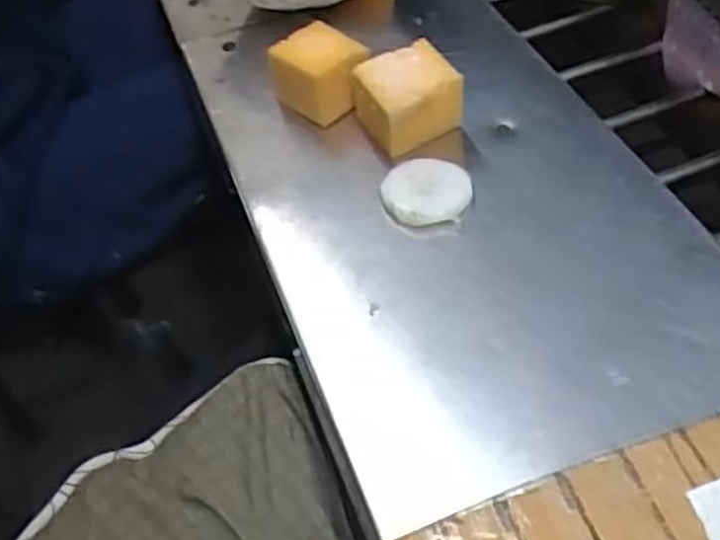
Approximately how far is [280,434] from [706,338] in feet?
0.870

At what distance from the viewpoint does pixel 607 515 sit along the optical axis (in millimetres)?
340

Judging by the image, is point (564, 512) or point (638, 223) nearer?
point (564, 512)

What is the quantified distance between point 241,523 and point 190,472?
0.047 metres

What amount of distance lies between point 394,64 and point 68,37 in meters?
0.372

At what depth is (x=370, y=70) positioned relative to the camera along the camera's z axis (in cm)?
49.9

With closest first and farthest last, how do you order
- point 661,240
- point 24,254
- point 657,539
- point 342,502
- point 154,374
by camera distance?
point 657,539
point 661,240
point 342,502
point 24,254
point 154,374

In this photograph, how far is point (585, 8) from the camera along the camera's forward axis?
2.204 feet

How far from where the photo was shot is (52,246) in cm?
65.8

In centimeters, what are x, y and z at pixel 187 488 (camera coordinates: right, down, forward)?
(-10.8, 13.6, 48.7)

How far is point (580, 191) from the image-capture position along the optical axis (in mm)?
470

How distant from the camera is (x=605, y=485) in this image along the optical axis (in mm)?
348

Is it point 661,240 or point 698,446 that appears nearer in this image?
point 698,446

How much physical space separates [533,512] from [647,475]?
0.055m

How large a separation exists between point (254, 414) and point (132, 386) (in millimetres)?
933

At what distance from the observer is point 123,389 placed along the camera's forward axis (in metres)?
1.374

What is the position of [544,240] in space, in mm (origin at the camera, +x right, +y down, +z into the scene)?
(107, -17, 450)

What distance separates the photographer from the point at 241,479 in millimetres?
492

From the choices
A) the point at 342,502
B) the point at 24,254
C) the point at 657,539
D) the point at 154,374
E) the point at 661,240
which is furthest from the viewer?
the point at 154,374

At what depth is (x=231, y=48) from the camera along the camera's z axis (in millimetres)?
609

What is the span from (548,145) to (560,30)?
0.202 m

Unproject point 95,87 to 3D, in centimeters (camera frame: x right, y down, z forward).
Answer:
(-23.5, -16.3, 69.5)
